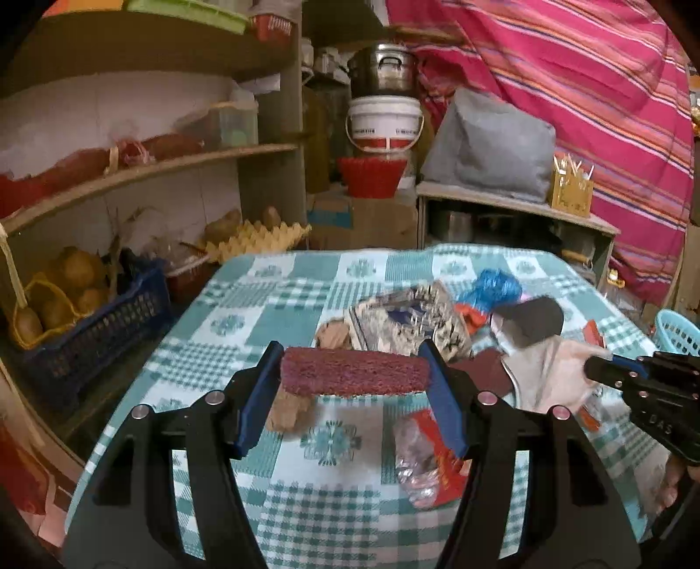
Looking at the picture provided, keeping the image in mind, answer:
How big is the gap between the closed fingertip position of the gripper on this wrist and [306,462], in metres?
0.115

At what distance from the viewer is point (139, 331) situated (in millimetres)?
357

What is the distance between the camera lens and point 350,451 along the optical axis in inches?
6.99

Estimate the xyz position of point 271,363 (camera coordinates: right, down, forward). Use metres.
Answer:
(-0.030, 0.032, 0.096)

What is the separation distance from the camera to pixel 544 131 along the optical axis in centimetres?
62.7

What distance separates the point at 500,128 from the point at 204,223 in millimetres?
1010

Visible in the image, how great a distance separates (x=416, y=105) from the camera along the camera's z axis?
87.0 cm

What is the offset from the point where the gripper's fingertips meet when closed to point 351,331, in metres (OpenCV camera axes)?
(0.002, 0.016, 0.130)

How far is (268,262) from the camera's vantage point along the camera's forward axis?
476 millimetres

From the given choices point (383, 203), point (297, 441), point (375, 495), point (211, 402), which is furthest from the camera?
point (383, 203)

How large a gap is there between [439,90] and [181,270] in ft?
3.953

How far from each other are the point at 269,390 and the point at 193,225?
2.554ft

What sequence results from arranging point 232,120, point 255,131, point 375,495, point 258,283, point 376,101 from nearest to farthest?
1. point 375,495
2. point 258,283
3. point 232,120
4. point 255,131
5. point 376,101

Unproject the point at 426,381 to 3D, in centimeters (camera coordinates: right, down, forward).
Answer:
(3.0, 4.0, 9.7)

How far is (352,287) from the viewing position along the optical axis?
1.322ft

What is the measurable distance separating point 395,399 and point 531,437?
178 millimetres

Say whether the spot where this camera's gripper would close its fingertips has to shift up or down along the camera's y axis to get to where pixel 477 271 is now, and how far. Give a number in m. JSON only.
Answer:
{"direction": "up", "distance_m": 0.048}

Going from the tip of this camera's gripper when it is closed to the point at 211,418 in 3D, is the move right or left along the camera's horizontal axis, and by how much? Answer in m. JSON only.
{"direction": "left", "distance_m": 0.038}

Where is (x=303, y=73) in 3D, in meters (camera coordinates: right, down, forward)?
(-0.169, -0.754, 0.771)

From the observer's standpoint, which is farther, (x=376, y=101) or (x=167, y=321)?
(x=376, y=101)

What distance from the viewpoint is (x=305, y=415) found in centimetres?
20.9

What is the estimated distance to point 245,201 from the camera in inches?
34.69

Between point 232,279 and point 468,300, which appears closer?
point 468,300

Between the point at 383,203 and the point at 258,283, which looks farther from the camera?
the point at 383,203

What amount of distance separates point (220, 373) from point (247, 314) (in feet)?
0.349

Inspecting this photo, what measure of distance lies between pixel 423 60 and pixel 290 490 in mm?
1282

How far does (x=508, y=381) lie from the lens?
0.204 metres
